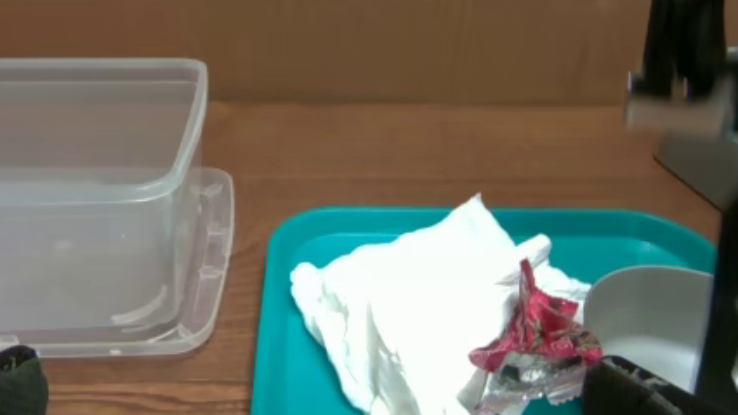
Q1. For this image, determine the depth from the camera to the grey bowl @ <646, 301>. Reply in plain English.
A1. The grey bowl @ <646, 301> appears at a camera distance of 12.5in.

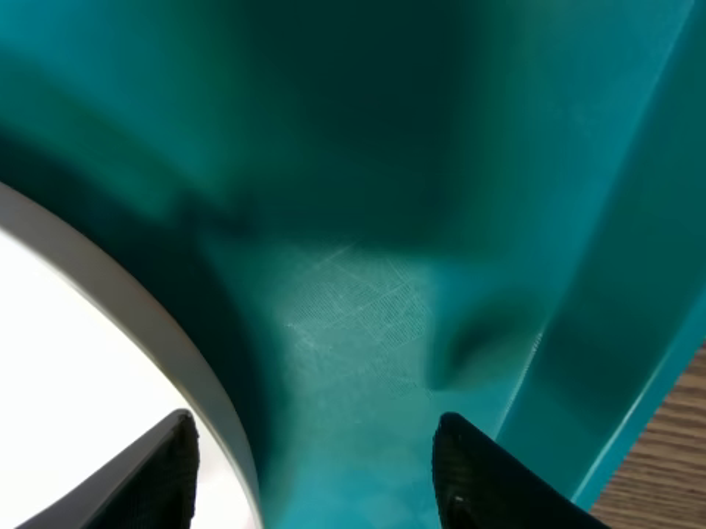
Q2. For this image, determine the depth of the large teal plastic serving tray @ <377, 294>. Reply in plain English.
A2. The large teal plastic serving tray @ <377, 294> appears at a camera distance of 3.8in.

